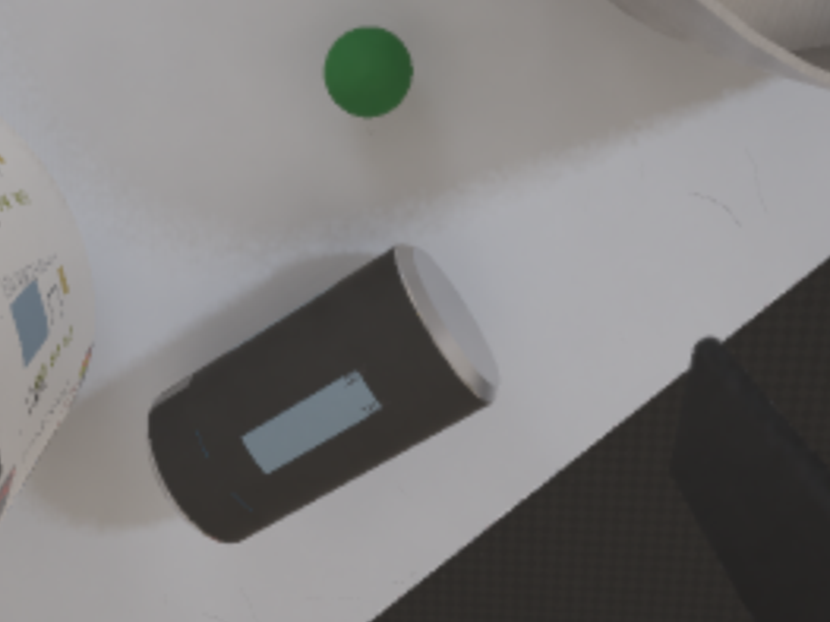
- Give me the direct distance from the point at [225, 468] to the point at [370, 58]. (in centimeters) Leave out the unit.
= 15.0
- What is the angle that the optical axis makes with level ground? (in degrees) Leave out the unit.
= 70
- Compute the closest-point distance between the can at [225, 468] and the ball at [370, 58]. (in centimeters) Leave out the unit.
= 4.6
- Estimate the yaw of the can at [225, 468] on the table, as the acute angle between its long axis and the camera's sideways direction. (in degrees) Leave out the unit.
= 33
